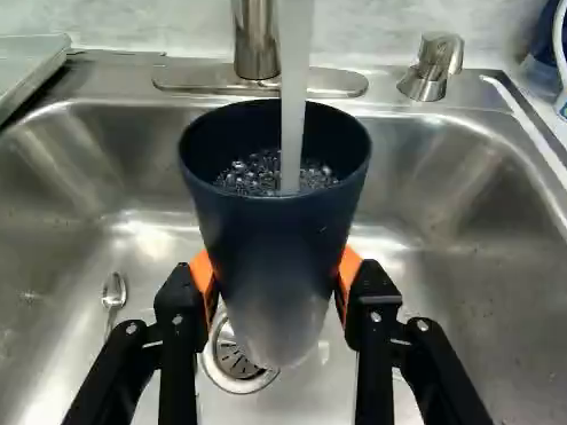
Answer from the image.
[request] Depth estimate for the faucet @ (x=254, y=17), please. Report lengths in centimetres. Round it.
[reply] 24
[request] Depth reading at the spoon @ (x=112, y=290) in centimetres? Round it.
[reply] 37
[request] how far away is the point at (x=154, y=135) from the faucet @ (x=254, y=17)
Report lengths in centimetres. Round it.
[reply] 18
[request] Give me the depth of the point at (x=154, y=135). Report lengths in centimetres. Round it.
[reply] 33
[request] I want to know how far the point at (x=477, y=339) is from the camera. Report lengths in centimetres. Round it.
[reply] 31
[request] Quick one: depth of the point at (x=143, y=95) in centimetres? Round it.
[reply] 31
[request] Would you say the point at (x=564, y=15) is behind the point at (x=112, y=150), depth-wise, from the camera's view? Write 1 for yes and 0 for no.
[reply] 0
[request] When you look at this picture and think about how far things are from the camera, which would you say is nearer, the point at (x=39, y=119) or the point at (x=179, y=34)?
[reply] point at (x=39, y=119)
